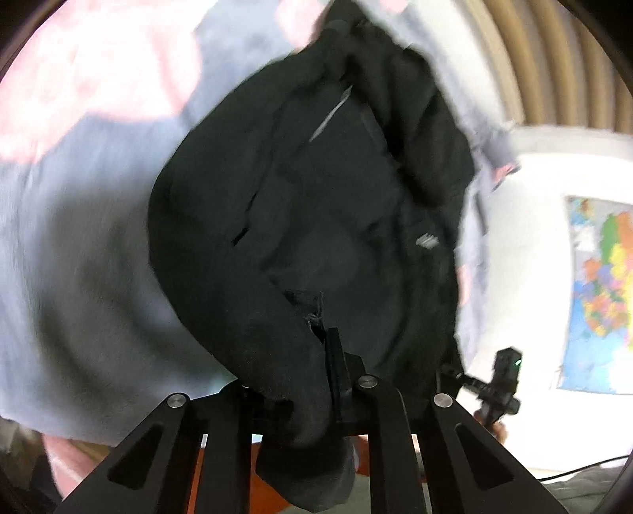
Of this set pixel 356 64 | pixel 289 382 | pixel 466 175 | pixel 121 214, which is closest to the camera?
pixel 289 382

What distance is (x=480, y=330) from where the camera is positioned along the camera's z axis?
0.810 metres

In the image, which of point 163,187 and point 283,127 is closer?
point 163,187

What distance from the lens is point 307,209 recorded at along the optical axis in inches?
7.48

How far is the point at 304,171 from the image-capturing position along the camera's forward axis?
0.624 feet

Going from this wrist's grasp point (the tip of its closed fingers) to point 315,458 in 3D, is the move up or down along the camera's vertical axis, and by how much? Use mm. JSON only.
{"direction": "down", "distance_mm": 35}

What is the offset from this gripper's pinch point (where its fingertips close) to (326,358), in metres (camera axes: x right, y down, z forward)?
(0.007, 0.001, -0.035)

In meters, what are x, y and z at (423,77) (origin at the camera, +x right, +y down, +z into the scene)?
(0.155, -0.266, 0.232)

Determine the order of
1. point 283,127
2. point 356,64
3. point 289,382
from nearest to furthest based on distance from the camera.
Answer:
1. point 289,382
2. point 283,127
3. point 356,64

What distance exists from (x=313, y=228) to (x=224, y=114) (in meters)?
0.110

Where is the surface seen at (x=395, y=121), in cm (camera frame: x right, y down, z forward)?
(10.4, -18.4, 25.0)

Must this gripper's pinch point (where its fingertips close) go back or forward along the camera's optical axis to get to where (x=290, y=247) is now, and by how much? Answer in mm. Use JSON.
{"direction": "forward", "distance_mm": 48}

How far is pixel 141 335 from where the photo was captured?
115mm

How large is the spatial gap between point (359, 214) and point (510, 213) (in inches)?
44.33

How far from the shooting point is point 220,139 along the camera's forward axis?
5.10 inches

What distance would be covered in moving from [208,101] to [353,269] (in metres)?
0.189

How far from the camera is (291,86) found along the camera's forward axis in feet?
0.533

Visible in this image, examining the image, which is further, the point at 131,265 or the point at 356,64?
the point at 356,64

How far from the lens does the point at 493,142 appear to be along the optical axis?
29.16 inches

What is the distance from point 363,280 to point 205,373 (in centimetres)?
16.1

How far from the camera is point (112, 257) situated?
10.3cm

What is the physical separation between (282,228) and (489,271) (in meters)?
1.089

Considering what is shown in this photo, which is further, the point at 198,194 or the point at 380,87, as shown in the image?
the point at 380,87

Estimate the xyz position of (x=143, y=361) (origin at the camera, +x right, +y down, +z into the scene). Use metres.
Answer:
(-0.101, 0.055, 0.114)

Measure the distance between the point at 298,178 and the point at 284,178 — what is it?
0.014 m

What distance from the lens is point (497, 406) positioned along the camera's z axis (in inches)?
11.10

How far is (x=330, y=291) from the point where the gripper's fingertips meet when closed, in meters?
0.077
